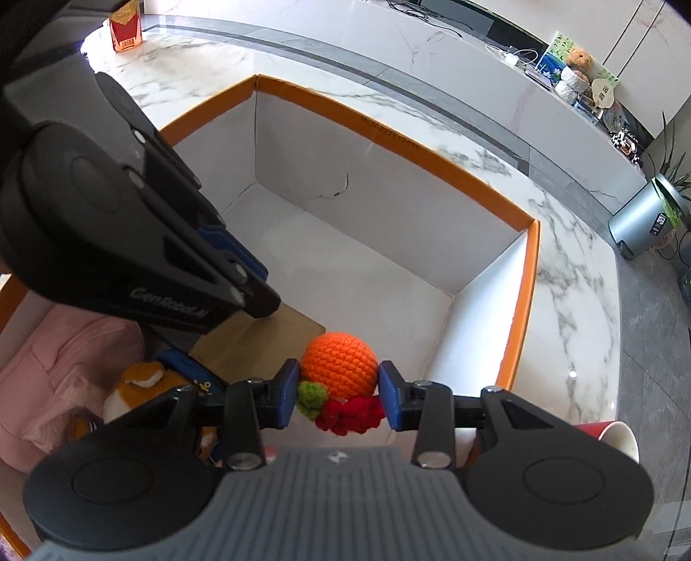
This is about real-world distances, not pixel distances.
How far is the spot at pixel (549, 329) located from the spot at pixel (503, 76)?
About 140.4 centimetres.
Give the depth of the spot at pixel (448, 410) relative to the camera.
It's about 7.9 centimetres away.
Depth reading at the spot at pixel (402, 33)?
Close to 115.3 centimetres.
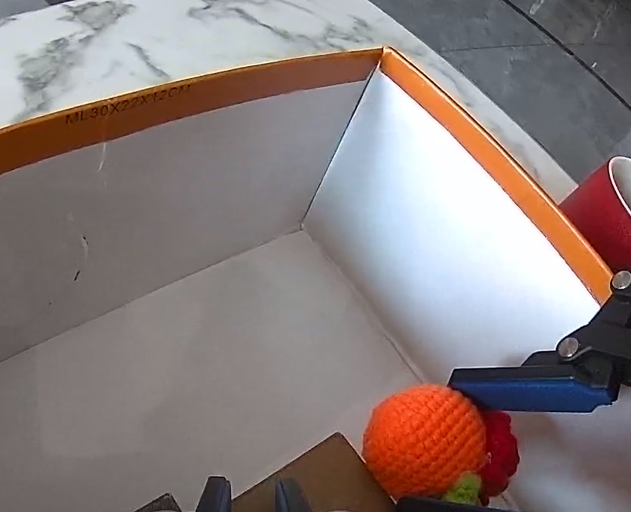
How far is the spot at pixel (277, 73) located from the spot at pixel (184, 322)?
About 11.7 centimetres.
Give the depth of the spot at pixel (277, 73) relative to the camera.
It's about 18.8 centimetres away.
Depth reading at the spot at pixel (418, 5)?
Close to 160.2 centimetres.
